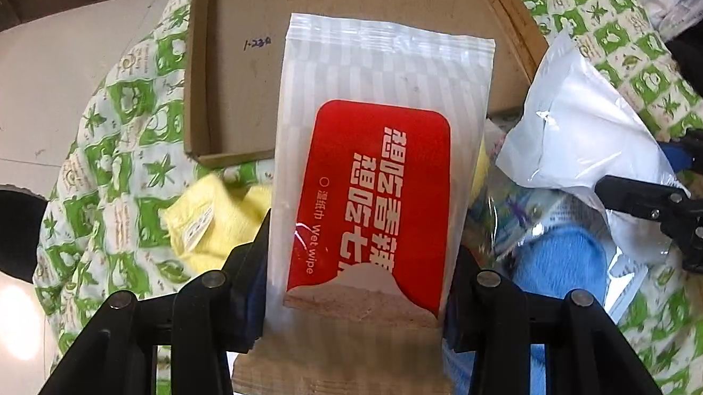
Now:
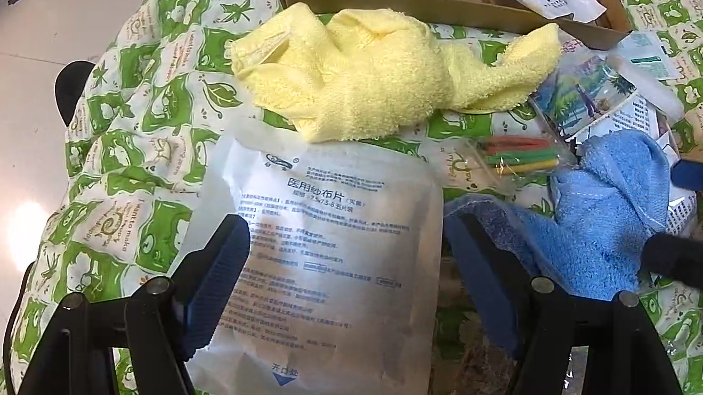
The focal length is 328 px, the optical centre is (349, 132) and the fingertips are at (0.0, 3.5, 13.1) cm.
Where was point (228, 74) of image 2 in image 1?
[170, 249]
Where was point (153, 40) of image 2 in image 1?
[92, 189]
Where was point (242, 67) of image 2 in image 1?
[180, 246]
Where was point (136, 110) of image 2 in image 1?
[99, 278]
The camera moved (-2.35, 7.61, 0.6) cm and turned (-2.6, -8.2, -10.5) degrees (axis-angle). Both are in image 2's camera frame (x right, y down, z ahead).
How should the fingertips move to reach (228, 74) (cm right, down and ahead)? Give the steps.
Match in image 1: (170, 249)
Lens distortion: too large to triangulate
Depth ≈ 17.5 cm
Right of the camera ≈ -6.9 cm
Down from the camera ≈ -3.3 cm
From the fingertips = (right, down, depth) - fingertips = (-6.9, -3.3, 17.5) - (0.0, 3.5, 13.1) = (-6.9, -6.8, 4.4) cm
If I closed now, would that point be between the fingertips? no
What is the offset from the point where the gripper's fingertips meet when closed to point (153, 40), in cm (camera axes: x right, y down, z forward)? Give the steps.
Match in image 1: (92, 189)
Lens distortion: too large to triangulate
Depth ≈ 22.0 cm
Right of the camera ≈ -15.7 cm
Down from the camera ≈ -7.3 cm
From the fingertips = (right, down, depth) - fingertips = (-15.7, -7.3, 22.0) - (0.0, 3.5, 13.1) = (-15.7, -10.8, 8.9) cm
If I closed now, would that point be between the fingertips? no
